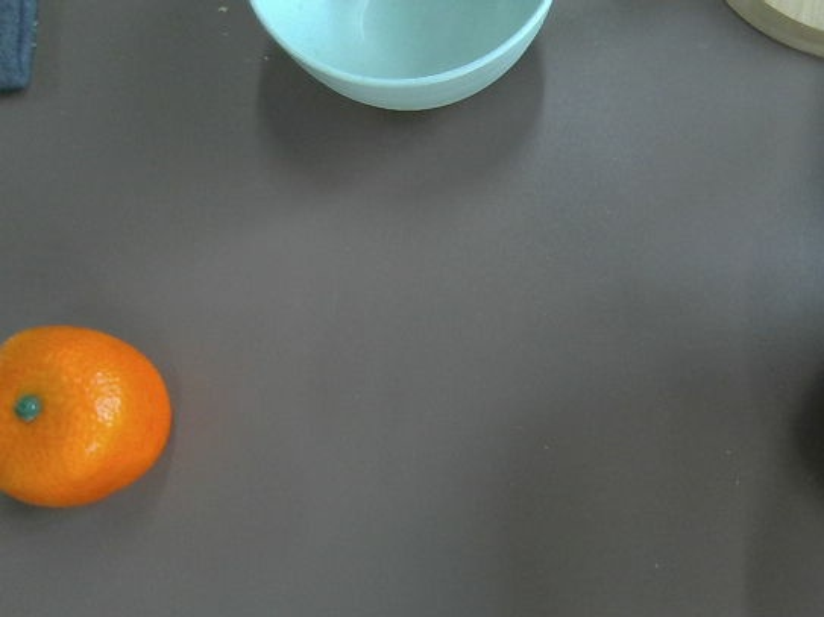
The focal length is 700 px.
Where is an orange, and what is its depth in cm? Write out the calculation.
Location: (85, 410)
Edge pixels: (85, 329), (85, 504)
Size in the image = 504 - 329 = 175 px
Real size ≈ 6.9 cm
Distance from the camera = focal length · real size / size in the image = 700 · 6.9 / 175 = 27.6 cm
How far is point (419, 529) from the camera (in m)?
0.30
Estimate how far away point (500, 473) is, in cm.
30.5
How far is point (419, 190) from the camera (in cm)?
32.9
